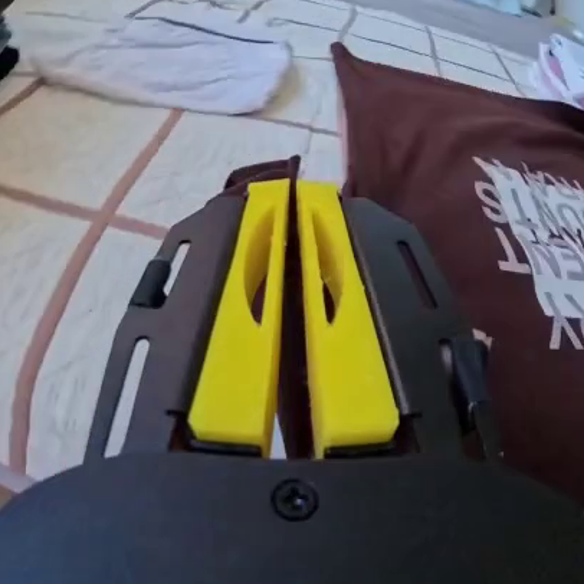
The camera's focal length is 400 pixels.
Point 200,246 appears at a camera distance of 3.8 in.
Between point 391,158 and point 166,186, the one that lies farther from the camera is point 391,158.
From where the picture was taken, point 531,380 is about 10.8 in away.
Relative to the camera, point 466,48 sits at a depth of 31.6 in.
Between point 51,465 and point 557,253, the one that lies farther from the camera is point 557,253.
